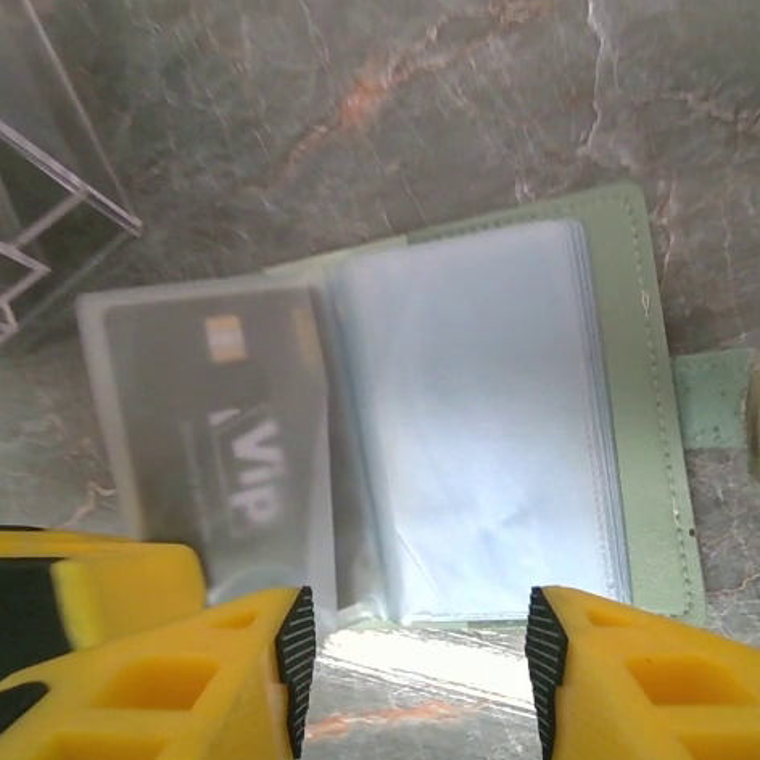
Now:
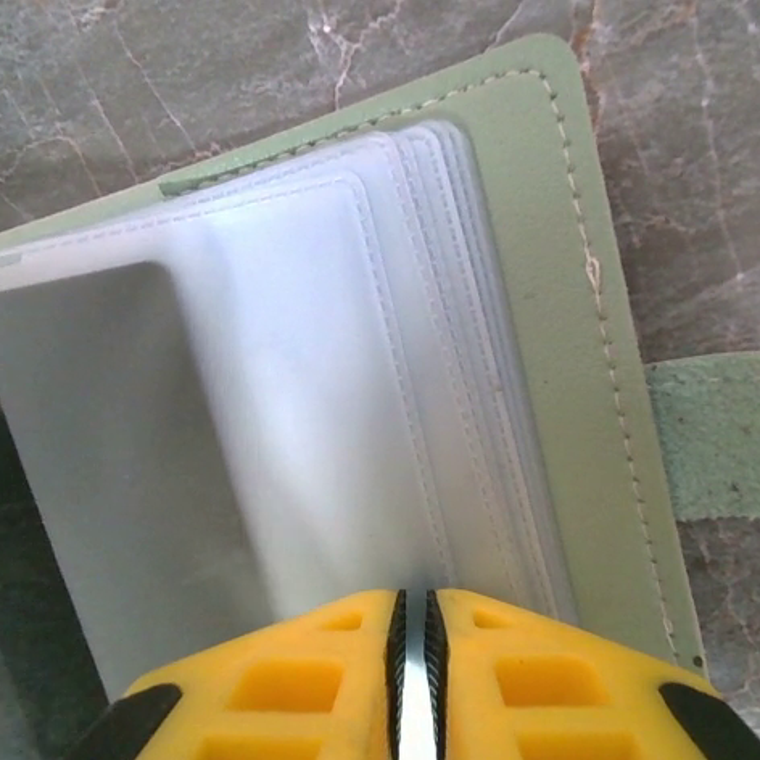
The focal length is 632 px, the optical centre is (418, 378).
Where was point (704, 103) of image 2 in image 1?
[725, 245]
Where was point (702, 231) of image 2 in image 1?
[723, 309]
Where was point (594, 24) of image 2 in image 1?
[670, 201]
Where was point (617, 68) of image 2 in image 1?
[681, 224]
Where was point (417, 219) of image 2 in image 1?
[568, 291]
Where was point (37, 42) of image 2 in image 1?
[355, 180]
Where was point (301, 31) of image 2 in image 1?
[511, 189]
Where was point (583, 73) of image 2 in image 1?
[663, 224]
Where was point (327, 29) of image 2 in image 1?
[525, 190]
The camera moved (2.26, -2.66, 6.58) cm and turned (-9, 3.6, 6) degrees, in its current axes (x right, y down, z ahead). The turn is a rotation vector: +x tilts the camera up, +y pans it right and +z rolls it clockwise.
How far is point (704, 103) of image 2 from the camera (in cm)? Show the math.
In image 1: (725, 245)
Lens distortion: small
Without the rotation = (725, 245) rotated by (9, -3.6, -6) degrees = (670, 112)
Parallax in x = 670 - 704 = -34 px
Pixels from centre = 670 - 418 = 252 px
Depth = (focal length · move right - pixels from centre · move ahead) / parallax = (632 · 2.26 - 252 · 6.58) / (-34) = (1428.32 - 1658.16) / (-34) = -229.84 / (-34) = 6.8 cm
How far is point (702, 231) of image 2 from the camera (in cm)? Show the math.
In image 1: (723, 309)
Lens distortion: small
Without the rotation = (723, 309) rotated by (9, -3.6, -6) degrees = (671, 179)
Parallax in y = 179 - 231 = -52 px
Pixels from centre = 179 - 378 = -199 px
Depth = (focal length · move down - pixels from centre · move ahead) / parallax = (632 · (-2.66) - (-199) · 6.58) / (-52) = (-1681.12 - (-1309.42)) / (-52) = -371.7 / (-52) = 7.1 cm
